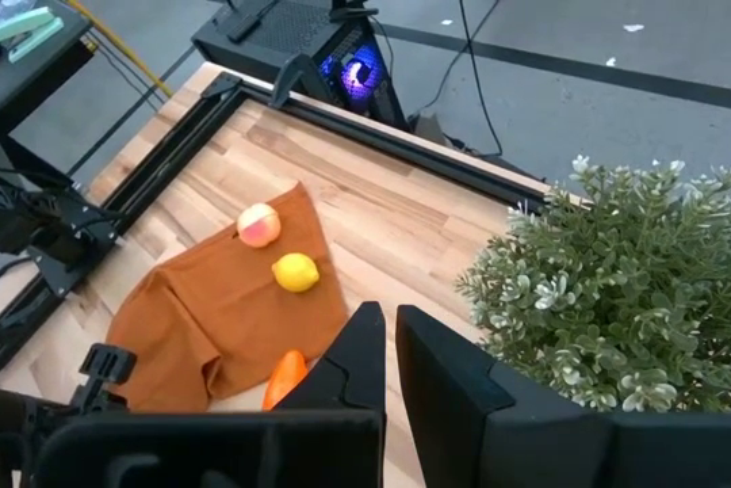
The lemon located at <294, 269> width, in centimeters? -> I'd estimate 4.5 cm.
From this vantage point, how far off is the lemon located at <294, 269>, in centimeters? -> Roughly 48.4 cm from the viewpoint.
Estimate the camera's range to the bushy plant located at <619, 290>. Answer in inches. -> It's 8.2 in away.
